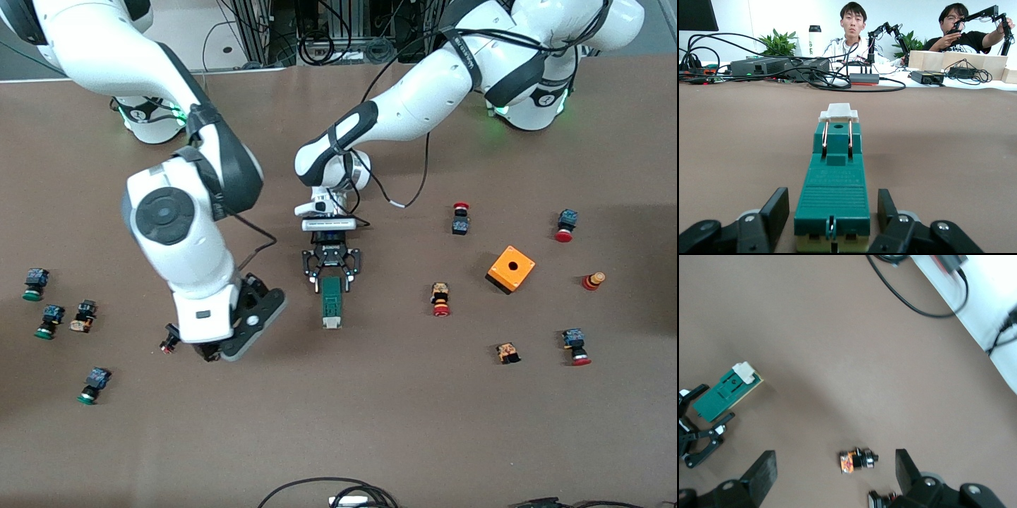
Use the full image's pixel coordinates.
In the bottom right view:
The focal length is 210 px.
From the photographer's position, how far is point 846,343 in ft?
1.38

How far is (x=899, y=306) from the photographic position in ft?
1.42

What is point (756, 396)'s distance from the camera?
404mm

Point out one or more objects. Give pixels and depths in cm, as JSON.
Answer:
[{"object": "switch", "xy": [724, 393], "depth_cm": 36.6}, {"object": "small orange-and-black button", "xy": [858, 459], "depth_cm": 39.8}]

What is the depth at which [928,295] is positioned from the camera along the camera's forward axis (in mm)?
438

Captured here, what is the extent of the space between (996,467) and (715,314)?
684 millimetres

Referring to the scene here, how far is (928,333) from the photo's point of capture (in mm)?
439

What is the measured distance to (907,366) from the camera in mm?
436

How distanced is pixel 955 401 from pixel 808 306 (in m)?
0.38

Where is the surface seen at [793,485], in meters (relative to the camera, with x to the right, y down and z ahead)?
(-0.113, 0.211, 0.414)

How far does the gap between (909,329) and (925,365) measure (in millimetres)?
86

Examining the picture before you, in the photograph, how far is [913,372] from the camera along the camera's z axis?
43.7 cm

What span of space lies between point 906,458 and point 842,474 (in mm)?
331

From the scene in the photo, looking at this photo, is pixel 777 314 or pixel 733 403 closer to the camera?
pixel 733 403

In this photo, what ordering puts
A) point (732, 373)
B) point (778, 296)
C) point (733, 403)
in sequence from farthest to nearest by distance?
point (778, 296) > point (733, 403) > point (732, 373)

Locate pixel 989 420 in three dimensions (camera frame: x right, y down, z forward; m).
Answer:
(0.318, 0.087, 0.459)

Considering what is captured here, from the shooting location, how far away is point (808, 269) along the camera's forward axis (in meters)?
0.41

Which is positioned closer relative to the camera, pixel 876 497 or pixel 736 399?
pixel 736 399
